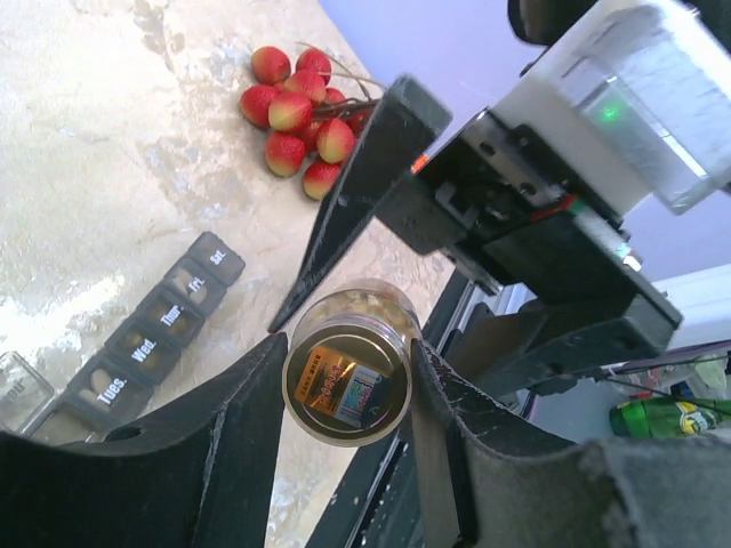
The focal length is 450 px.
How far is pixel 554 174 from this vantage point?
0.485ft

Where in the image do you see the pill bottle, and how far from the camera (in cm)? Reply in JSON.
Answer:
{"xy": [350, 386], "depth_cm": 13.4}

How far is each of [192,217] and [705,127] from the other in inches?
12.95

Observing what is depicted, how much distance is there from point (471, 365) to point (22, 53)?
1.174 ft

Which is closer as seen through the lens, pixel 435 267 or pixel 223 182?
pixel 223 182

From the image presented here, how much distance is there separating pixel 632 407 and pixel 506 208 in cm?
71.2

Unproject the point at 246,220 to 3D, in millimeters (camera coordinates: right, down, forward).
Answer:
(-108, -49, 381)

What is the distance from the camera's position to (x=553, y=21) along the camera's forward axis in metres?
0.17

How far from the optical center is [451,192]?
0.18m

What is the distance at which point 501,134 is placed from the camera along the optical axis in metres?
0.15

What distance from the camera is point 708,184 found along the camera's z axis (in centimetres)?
10.2

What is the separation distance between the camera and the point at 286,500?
0.32m

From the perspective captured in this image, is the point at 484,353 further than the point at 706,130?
Yes

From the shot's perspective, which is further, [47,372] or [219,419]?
[47,372]

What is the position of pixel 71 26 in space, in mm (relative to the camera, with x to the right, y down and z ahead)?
(-228, -190, 333)

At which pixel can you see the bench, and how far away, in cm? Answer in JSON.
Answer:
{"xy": [103, 137], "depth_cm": 31.9}

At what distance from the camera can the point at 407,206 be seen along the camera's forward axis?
0.20 meters

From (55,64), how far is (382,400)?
1.140 feet

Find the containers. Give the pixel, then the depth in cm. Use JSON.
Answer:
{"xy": [147, 330], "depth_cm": 27.0}

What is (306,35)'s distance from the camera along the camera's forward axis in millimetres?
549
